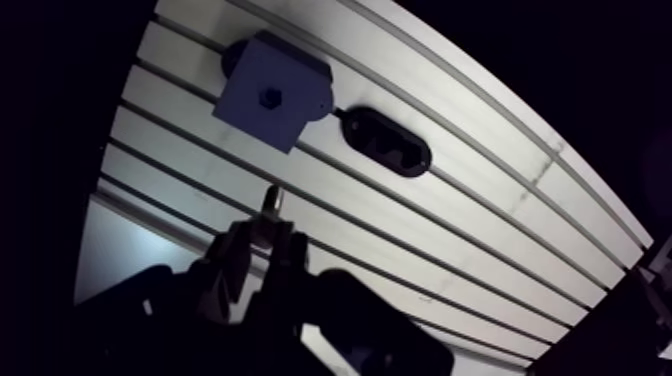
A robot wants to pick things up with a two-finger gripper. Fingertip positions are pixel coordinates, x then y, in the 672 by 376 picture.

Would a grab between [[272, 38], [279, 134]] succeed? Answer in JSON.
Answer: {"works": false, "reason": "too_narrow"}

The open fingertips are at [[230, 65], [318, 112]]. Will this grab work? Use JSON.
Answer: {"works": true}

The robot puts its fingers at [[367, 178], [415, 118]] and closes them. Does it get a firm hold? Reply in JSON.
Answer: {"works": true}

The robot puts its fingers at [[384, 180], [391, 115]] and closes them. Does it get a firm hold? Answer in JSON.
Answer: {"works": true}

